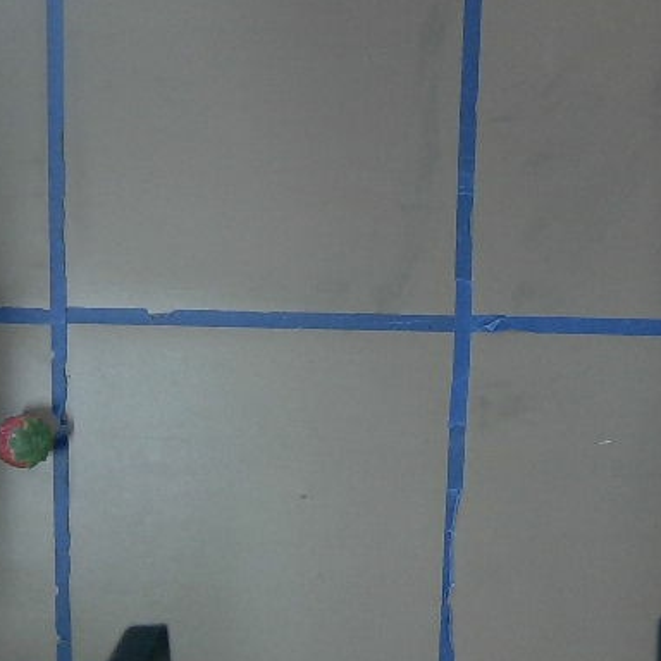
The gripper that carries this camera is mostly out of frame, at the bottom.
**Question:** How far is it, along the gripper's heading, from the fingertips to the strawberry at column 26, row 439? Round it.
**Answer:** Roughly 30 centimeters

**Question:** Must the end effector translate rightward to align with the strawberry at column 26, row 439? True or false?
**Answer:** False

